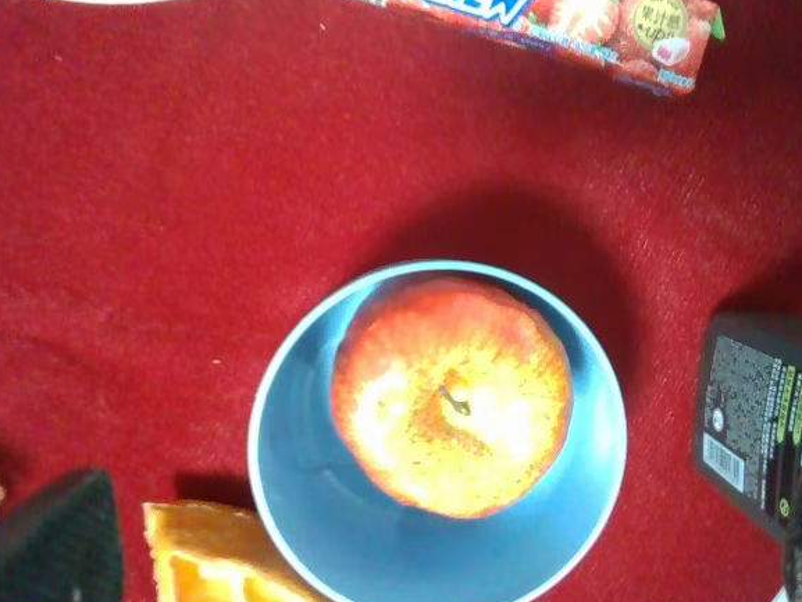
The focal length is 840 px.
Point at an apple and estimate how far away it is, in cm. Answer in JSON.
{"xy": [452, 378], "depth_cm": 23.4}
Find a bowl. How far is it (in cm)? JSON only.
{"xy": [406, 566], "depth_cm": 28.2}
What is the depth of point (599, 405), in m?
0.266
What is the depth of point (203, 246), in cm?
28.7
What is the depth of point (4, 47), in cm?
26.9
